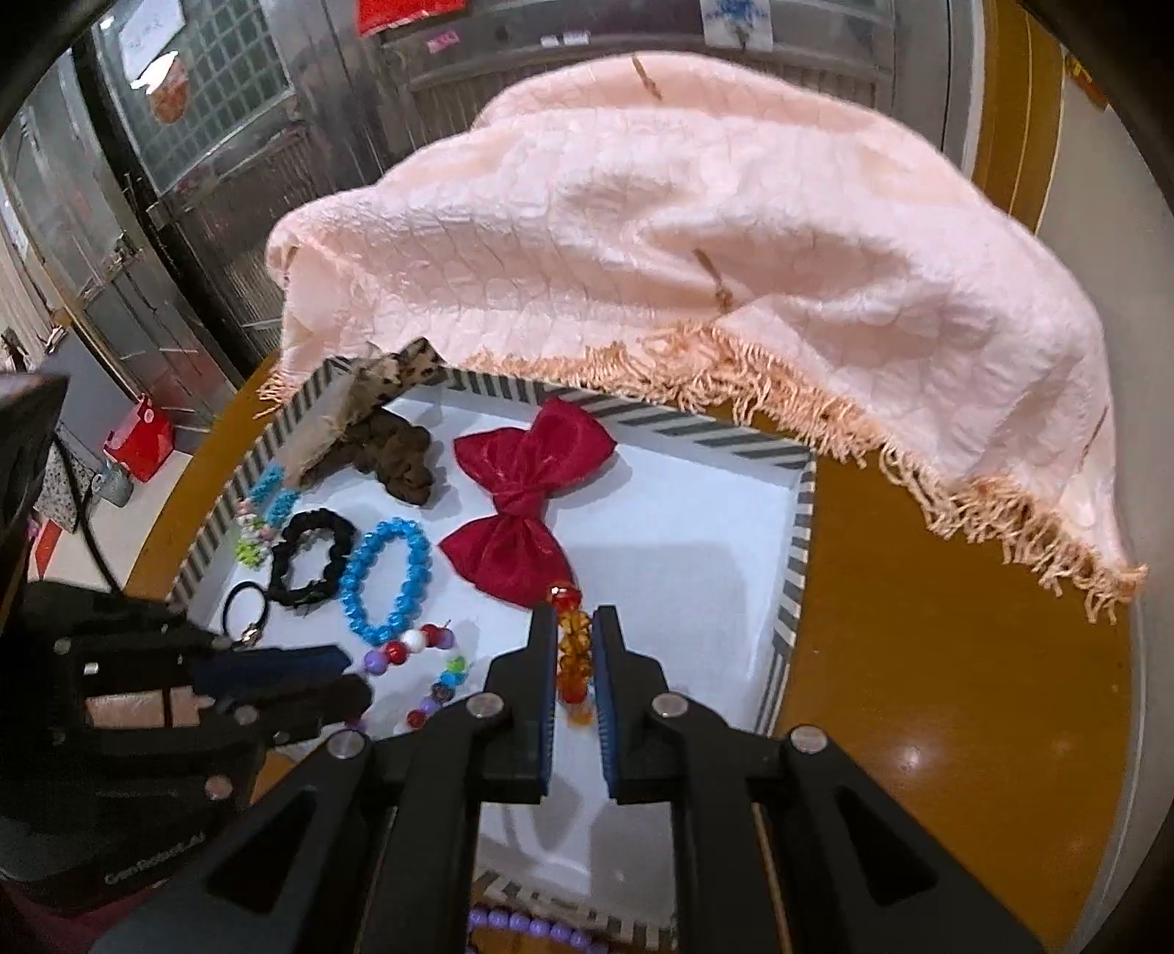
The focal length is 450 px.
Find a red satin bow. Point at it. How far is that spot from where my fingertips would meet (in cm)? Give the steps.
Where the fingertips would meet: at (571, 625), depth ≈ 12.9 cm
Red satin bow: at (507, 555), depth ≈ 20.9 cm
Forward = object depth - fingertip depth = 20.9 - 12.9 = 8.0 cm
Right of the fingertips ≈ -3.0 cm
Down from the fingertips ≈ -1.1 cm
Total distance = sqrt(forward^2 + right^2 + down^2) = sqrt(8.0^2 + (-3.0)^2 + (-1.1)^2) = 8.6 cm
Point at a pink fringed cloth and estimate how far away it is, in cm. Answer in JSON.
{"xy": [690, 233], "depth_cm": 24.9}
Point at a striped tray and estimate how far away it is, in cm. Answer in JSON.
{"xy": [703, 505], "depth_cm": 22.4}
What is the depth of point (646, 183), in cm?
25.0
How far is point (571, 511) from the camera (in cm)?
23.3
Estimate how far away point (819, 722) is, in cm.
16.0
